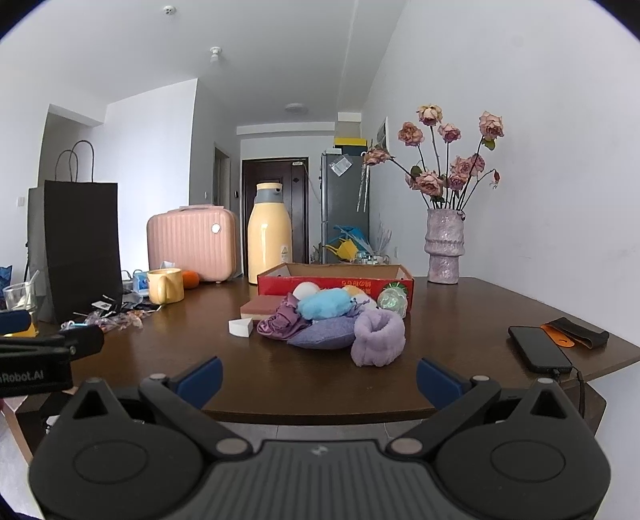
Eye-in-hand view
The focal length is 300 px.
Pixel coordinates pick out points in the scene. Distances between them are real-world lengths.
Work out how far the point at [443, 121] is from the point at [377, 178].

169.8 cm

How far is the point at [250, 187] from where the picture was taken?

499.1 cm

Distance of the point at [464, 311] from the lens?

60.5 cm

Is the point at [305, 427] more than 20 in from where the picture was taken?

Nope

